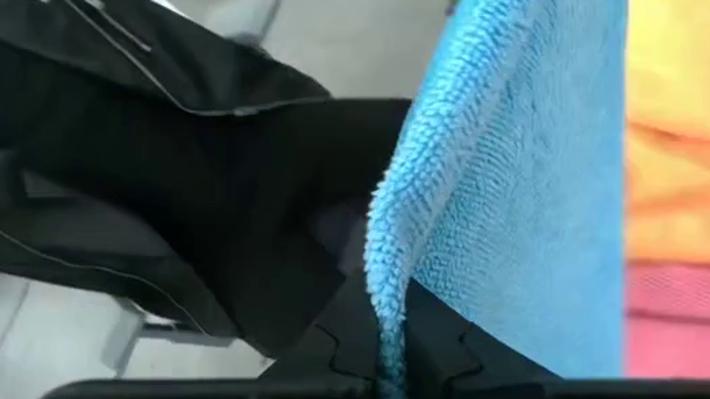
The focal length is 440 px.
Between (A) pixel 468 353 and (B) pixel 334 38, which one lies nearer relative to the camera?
(A) pixel 468 353

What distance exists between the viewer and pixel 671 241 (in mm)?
229

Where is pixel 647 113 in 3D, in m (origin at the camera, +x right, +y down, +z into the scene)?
(0.186, -0.054, 0.285)

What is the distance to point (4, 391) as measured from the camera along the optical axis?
1.62 meters

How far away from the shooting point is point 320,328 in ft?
0.24

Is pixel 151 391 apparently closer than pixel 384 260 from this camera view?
Yes

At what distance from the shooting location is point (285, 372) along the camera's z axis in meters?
0.06

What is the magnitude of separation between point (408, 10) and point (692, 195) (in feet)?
4.77

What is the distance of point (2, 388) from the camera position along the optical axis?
1.63 metres

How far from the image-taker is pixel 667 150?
0.27 m

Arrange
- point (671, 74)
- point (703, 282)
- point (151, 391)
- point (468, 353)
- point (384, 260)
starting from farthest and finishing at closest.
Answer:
point (671, 74)
point (703, 282)
point (384, 260)
point (468, 353)
point (151, 391)

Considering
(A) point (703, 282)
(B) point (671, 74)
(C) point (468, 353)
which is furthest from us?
(B) point (671, 74)

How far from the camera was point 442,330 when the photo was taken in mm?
72

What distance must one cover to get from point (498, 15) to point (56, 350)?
1.88 m

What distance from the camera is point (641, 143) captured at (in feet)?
0.91

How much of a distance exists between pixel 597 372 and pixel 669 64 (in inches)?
9.07

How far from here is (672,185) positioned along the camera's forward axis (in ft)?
0.82

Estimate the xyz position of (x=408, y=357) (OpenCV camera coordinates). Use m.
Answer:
(0.009, 0.027, 0.075)

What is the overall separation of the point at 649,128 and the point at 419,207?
263mm

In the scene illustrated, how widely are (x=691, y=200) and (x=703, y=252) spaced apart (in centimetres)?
3.2

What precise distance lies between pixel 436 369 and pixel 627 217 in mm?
232

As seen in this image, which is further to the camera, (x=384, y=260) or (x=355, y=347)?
(x=384, y=260)

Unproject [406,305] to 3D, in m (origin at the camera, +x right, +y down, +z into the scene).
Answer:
(0.010, 0.020, 0.084)
